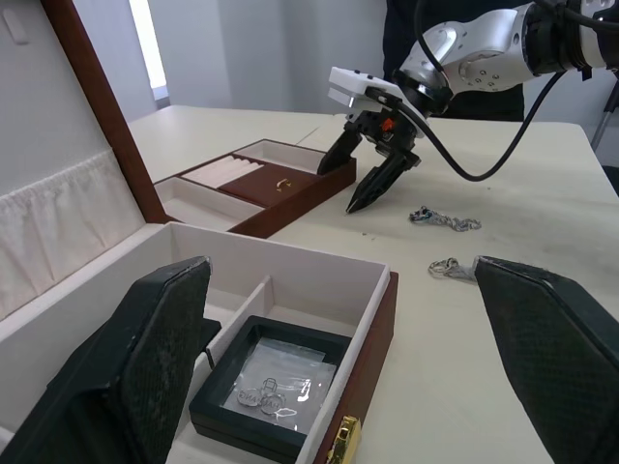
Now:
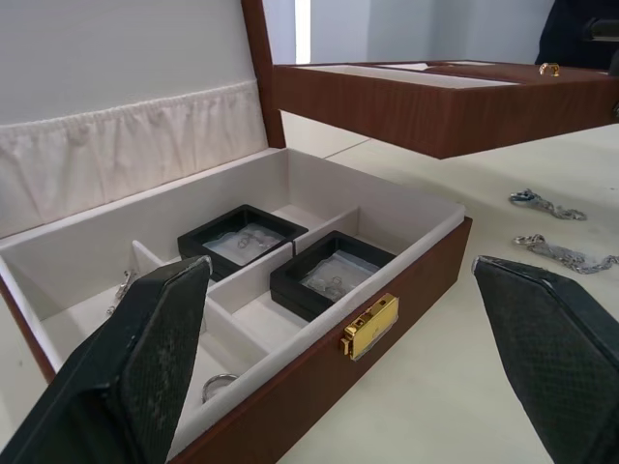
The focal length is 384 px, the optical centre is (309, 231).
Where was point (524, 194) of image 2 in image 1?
[422, 213]
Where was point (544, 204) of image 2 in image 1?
[442, 219]
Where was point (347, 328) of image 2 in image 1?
out of view
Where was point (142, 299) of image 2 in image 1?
on the gripper
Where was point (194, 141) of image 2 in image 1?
[44, 247]
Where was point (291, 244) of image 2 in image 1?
[205, 354]
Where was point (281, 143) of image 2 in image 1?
[161, 216]
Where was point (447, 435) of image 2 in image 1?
out of view
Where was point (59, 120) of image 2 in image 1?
out of view
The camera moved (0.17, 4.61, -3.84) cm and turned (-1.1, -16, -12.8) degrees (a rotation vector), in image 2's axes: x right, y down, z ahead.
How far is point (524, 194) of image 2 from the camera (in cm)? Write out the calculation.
Match in image 1: (422, 213)
Lens distortion: small
Corrected for the turn = (422, 213) rotated by (1.1, 16, 12.8) degrees = (554, 245)
Disparity in y = 245 - 194 = 51 px
Pixels from centre = 245 - 231 = 14 px
Depth = (focal length × move down - pixels from centre × move ahead) / disparity = (384 × 4.61 - 14 × (-3.84)) / 51 = (1770.24 - (-53.76)) / 51 = 1824 / 51 = 35.8 cm
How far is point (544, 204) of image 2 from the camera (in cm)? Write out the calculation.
Match in image 1: (442, 219)
Lens distortion: small
Corrected for the turn = (442, 219) rotated by (1.1, 16, 12.8) degrees = (578, 257)
Disparity in y = 257 - 204 = 53 px
Pixels from centre = 257 - 231 = 26 px
Depth = (focal length × move down - pixels from centre × move ahead) / disparity = (384 × 4.61 - 26 × (-3.84)) / 53 = (1770.24 - (-99.84)) / 53 = 1870.08 / 53 = 35.3 cm
